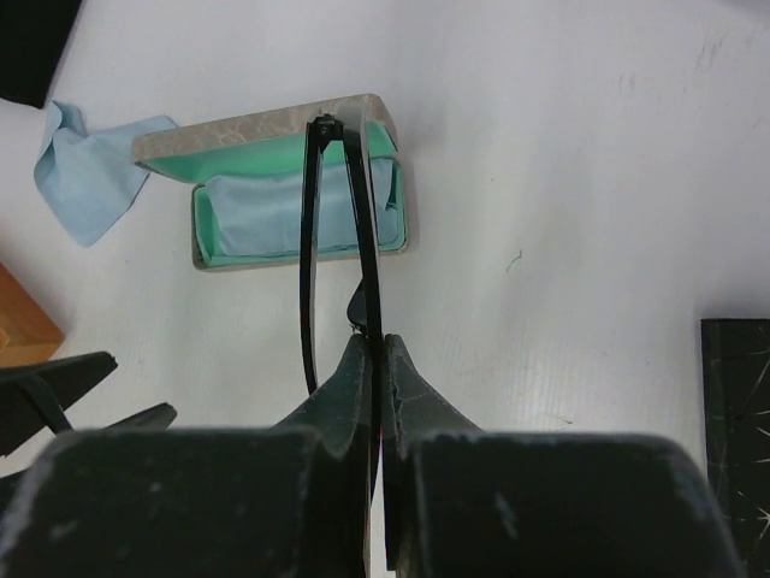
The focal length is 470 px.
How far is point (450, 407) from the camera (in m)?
0.089
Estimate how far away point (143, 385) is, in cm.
36.8
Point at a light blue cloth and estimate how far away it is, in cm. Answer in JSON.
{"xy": [89, 181], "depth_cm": 37.5}
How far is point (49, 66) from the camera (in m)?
0.393
